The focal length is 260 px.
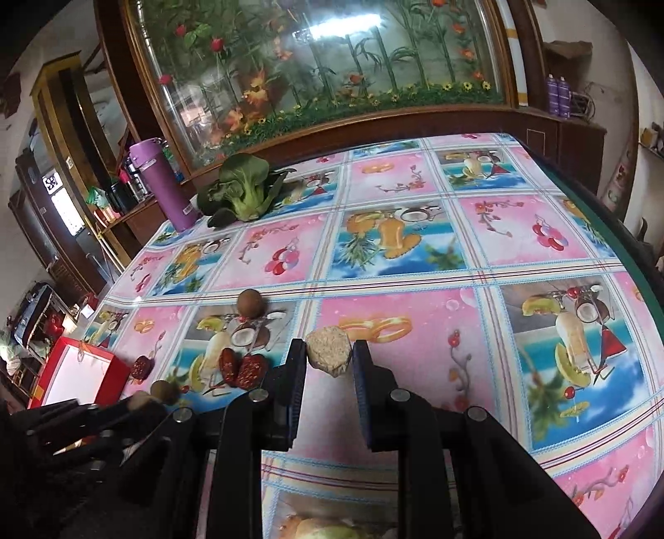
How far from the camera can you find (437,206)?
10.37 inches

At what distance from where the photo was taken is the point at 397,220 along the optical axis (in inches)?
10.34

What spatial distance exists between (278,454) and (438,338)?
4.87 inches

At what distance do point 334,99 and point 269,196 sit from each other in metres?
0.92

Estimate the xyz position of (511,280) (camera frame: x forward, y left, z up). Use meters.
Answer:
(0.164, -0.143, 0.000)

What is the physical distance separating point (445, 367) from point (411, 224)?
159 mm

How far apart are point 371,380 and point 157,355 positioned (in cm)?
23.7

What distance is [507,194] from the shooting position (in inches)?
9.68

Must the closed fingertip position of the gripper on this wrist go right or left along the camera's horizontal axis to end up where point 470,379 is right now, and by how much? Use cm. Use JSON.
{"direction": "right", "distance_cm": 8.3}

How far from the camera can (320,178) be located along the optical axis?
1.319 ft

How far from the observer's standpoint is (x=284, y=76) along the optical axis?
0.88 meters

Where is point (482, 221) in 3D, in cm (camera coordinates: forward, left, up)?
(22.3, -15.7, 6.0)

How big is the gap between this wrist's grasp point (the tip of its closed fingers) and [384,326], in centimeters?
5.7

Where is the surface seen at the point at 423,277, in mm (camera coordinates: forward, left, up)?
(194, -75, 2)

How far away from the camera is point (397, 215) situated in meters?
0.27

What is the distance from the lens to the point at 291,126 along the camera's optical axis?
105.3 centimetres

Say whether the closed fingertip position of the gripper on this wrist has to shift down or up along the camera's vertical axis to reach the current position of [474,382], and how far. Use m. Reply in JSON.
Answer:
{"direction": "down", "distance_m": 0.023}

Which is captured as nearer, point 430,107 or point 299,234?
point 299,234

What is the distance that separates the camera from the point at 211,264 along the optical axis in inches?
12.20

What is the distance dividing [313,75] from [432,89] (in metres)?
0.54

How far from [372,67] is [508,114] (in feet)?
2.17

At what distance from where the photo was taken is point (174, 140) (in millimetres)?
1061

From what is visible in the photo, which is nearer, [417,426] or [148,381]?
[417,426]

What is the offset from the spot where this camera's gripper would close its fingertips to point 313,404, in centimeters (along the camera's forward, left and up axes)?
(1.6, 1.1, -4.0)

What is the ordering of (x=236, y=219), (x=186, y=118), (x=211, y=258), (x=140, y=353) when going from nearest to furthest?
(x=140, y=353) → (x=211, y=258) → (x=236, y=219) → (x=186, y=118)

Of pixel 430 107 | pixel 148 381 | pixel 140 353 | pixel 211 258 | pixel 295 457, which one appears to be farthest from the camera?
pixel 430 107

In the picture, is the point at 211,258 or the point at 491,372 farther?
the point at 211,258
